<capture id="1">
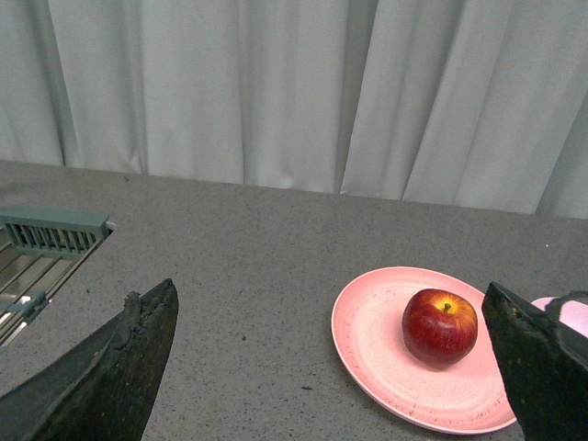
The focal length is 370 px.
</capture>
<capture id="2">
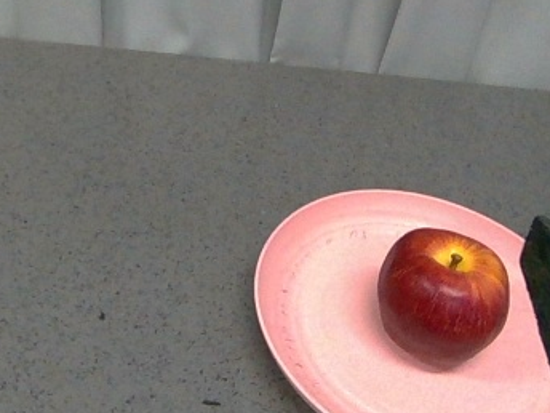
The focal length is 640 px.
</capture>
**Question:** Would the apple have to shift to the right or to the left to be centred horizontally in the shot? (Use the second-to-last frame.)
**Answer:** Left

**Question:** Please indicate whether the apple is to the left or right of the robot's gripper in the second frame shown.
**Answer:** Right

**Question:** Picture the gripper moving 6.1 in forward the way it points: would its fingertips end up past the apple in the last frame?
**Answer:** No

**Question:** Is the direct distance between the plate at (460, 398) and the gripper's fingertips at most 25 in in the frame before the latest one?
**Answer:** Yes

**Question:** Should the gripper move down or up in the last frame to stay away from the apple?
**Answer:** Up

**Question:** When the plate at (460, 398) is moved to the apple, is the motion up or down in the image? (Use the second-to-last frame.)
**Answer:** Up

